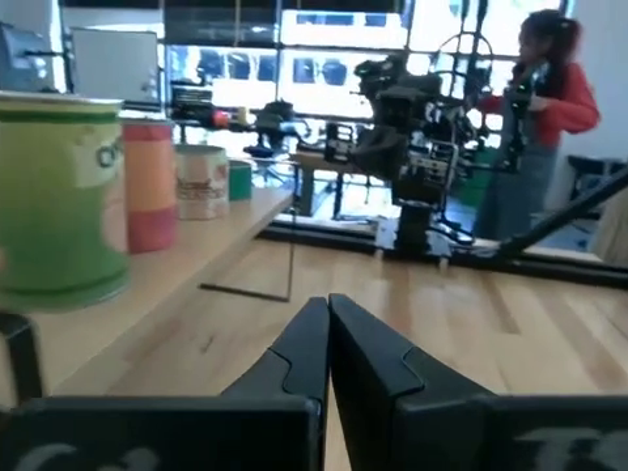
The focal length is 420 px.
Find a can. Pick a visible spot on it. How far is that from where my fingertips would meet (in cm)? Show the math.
Where the fingertips would meet: at (326, 313), depth ≈ 11.0 cm
Can: at (45, 138), depth ≈ 18.1 cm
Forward = object depth - fingertip depth = 18.1 - 11.0 = 7.1 cm
Right of the fingertips ≈ -11.4 cm
Down from the fingertips ≈ -6.3 cm
Total distance = √(forward² + right² + down²) = √(7.1² + (-11.4)² + (-6.3)²) = 14.8 cm
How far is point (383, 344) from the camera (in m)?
0.076
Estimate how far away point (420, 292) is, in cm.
62.4
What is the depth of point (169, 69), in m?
4.218
